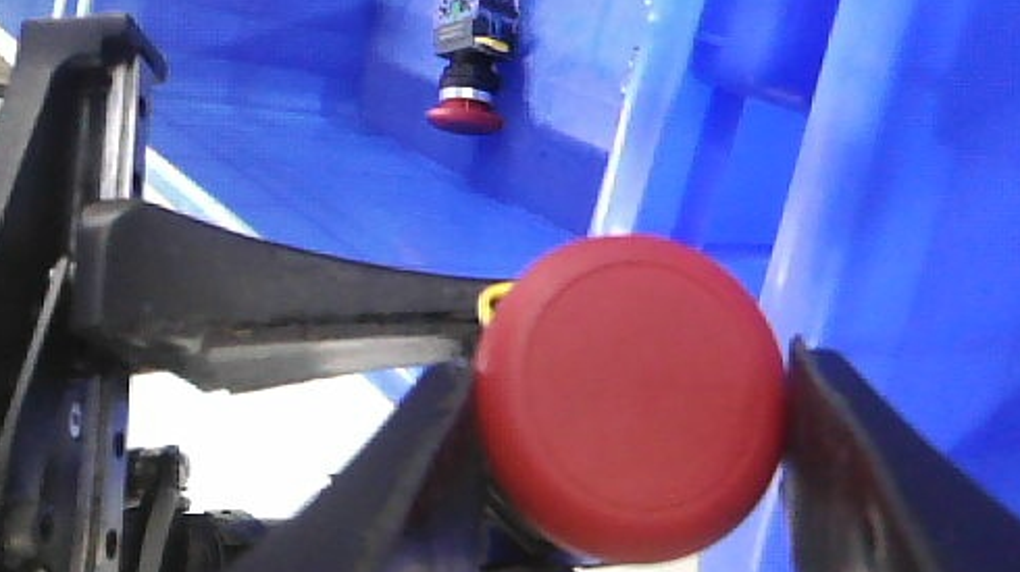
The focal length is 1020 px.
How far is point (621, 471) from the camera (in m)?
0.102
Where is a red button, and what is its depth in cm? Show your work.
Pixel: (631, 396)
Opposite edges: (630, 236), (630, 560)
Apparent span = 560 - 236 = 324 px
Real span ≈ 3.3 cm
Depth = focal length · real span / apparent span = 1020 · 3.3 / 324 = 10.4 cm
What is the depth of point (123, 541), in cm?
17.4
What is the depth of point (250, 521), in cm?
18.9
